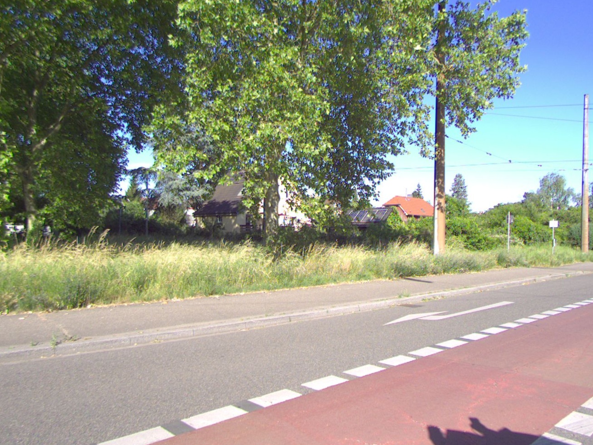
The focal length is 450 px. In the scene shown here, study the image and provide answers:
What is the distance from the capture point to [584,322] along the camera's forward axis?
833cm

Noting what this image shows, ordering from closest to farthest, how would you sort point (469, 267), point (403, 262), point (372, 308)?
point (372, 308), point (403, 262), point (469, 267)

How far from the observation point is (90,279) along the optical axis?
846cm

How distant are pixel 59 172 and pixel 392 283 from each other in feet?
50.8

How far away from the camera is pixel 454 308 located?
9760 millimetres

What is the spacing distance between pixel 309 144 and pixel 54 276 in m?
6.65

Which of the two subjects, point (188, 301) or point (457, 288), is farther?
point (457, 288)

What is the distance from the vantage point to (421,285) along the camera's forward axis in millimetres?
12907

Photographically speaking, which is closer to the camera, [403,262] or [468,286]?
[468,286]

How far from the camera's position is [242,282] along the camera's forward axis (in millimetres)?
10890

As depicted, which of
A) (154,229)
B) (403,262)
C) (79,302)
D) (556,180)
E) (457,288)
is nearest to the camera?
(79,302)

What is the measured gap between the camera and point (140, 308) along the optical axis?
26.4 ft

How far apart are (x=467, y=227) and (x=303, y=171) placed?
2036cm

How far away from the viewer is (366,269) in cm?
1360

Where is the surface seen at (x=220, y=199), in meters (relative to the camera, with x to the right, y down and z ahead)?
(-8.04, -2.35, 47.39)

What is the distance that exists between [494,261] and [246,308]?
47.1 ft

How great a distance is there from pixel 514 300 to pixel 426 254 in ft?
25.3

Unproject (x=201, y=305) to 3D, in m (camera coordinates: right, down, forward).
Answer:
(-1.83, 1.54, 8.59)

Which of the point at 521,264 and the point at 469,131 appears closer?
the point at 469,131

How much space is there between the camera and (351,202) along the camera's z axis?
20.7 metres

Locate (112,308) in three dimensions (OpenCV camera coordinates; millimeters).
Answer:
(-3321, 1503, 7945)

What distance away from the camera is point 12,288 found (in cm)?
770

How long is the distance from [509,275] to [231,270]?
427 inches
